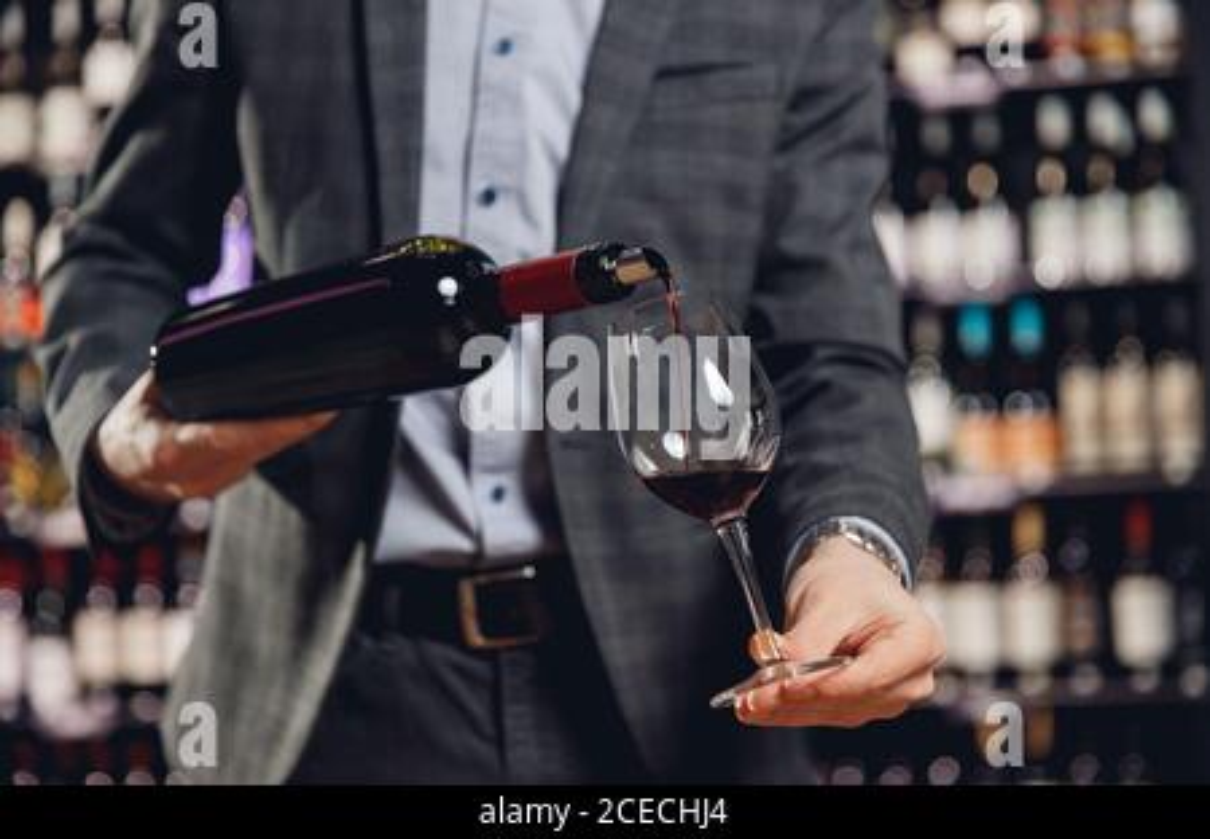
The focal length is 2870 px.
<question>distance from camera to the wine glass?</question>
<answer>Approx. 1.59m.</answer>
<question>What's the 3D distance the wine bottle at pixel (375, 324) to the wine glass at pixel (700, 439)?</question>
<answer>Approx. 0.20m.</answer>
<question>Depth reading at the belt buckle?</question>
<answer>Approx. 1.85m.</answer>
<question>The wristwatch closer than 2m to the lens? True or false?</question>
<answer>True.</answer>
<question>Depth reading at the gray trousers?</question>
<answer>Approx. 1.86m.</answer>
